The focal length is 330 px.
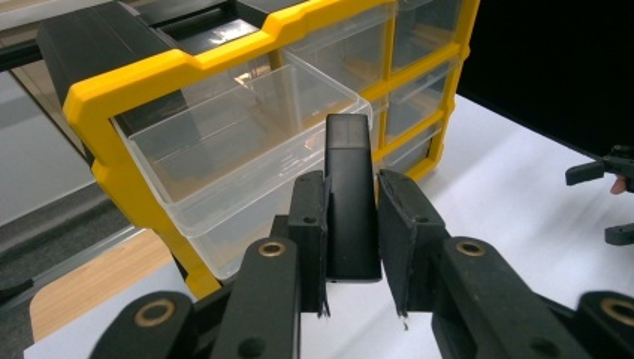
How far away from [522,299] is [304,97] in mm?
194

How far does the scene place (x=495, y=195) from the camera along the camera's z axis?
49.3 cm

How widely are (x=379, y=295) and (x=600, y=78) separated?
0.90m

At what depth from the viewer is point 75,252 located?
1.23m

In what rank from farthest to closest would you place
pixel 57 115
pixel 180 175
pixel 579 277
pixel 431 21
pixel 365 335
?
1. pixel 57 115
2. pixel 579 277
3. pixel 365 335
4. pixel 431 21
5. pixel 180 175

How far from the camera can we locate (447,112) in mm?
450

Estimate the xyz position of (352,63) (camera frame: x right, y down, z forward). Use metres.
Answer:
(0.031, -0.104, 0.291)

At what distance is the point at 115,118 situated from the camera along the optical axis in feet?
0.61

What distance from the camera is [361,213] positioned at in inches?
3.62

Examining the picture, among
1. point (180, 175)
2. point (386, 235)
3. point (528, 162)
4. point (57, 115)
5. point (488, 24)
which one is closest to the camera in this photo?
point (386, 235)

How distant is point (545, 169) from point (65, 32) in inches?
24.51

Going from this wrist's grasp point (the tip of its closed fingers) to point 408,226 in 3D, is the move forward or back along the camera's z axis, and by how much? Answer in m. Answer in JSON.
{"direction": "back", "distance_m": 0.042}

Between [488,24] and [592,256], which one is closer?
[592,256]

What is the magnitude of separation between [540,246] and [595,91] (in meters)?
0.70

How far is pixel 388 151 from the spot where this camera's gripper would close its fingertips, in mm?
311

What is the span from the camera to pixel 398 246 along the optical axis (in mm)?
78

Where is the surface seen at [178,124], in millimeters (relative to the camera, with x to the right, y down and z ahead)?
(-83, -33, 193)

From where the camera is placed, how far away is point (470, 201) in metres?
0.49

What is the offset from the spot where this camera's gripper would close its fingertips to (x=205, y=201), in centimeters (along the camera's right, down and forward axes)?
(-5.8, 0.2, 2.5)

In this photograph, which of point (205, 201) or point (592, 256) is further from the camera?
point (592, 256)

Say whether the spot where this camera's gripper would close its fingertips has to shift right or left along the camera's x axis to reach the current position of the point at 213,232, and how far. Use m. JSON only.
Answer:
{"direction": "left", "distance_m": 0.064}

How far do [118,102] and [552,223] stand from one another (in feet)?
1.73

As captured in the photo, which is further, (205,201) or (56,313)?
(56,313)

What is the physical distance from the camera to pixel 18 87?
1038 mm

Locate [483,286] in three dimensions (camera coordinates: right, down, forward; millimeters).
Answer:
(30, 19, 58)

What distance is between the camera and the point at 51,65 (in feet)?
0.68

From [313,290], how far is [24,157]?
4.947 feet
